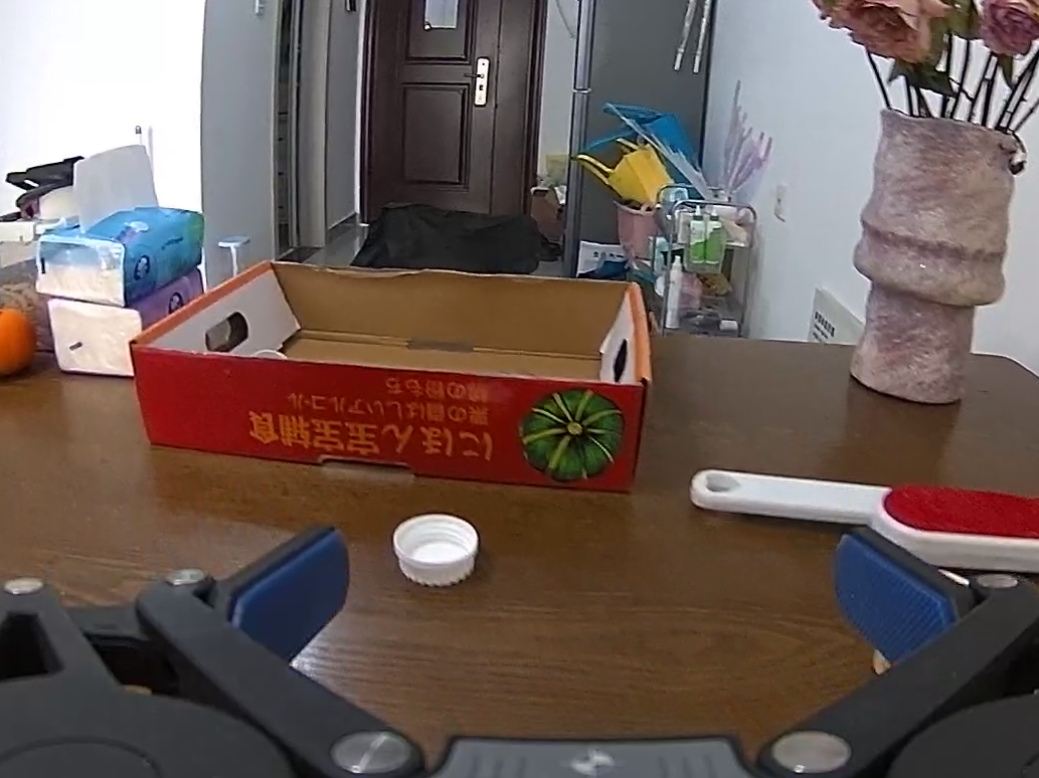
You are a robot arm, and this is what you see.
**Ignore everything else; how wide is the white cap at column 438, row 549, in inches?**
1.6 inches.

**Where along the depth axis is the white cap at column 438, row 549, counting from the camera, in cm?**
34.4 centimetres.

